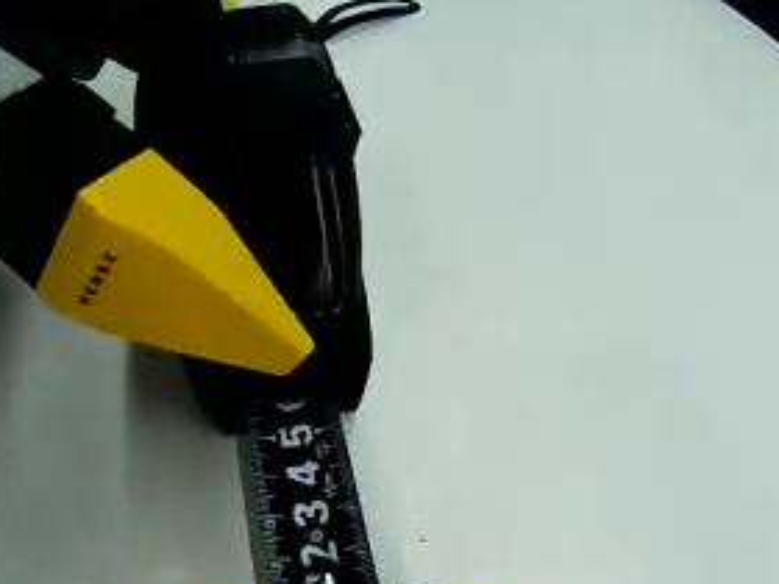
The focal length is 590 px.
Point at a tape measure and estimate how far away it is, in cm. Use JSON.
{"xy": [315, 565], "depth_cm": 11.4}
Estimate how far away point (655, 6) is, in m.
0.302
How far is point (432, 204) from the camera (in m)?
0.198
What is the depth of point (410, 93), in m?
0.240
